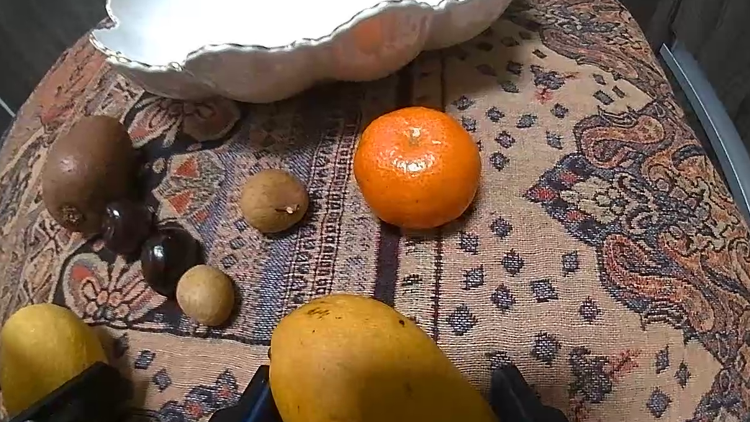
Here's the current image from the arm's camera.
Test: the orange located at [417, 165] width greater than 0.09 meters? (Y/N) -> N
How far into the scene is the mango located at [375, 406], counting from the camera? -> Depth: 3.4 inches.
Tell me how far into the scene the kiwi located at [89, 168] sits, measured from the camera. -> Looks like 5.3 inches.
